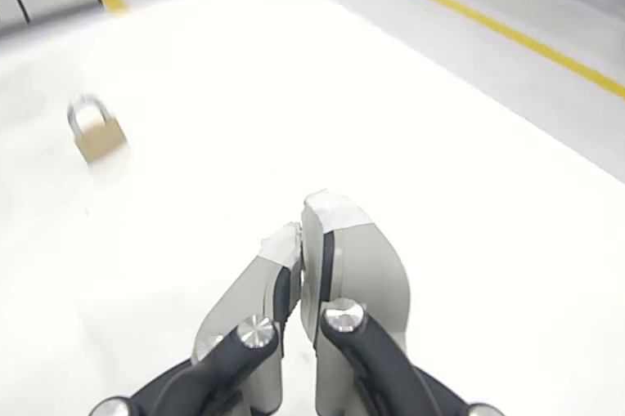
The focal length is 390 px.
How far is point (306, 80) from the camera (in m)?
0.435
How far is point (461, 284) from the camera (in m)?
0.292
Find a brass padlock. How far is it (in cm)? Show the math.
Location: (103, 136)
Opposite edges: (74, 136), (112, 116)
Apparent size = sqrt((112 - 74)^2 + (136 - 116)^2) = 43 px
Actual size ≈ 3.9 cm
Depth = focal length * actual size / apparent size = 390 * 3.9 / 43 = 35.4 cm
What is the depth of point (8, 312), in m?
0.282
